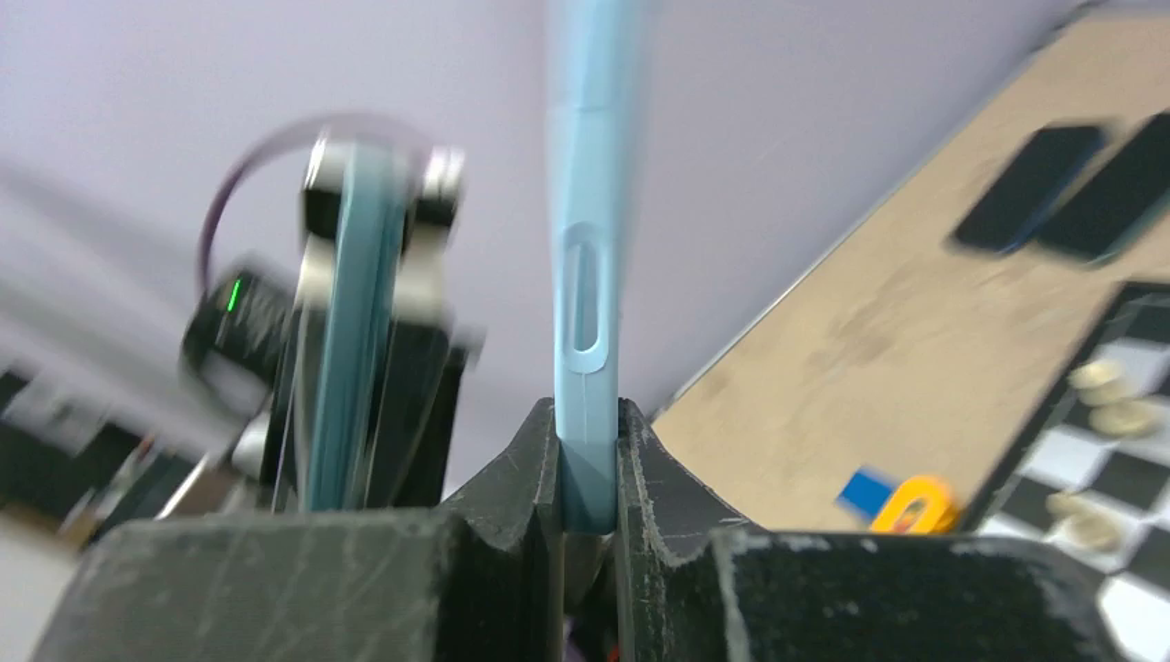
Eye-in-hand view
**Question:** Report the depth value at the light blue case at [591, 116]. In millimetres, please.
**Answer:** 100 mm

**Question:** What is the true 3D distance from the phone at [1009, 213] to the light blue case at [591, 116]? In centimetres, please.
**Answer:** 58.2 cm

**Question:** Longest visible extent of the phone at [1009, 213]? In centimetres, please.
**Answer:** 14.3 cm

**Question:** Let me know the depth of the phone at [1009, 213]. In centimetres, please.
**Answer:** 53.8 cm

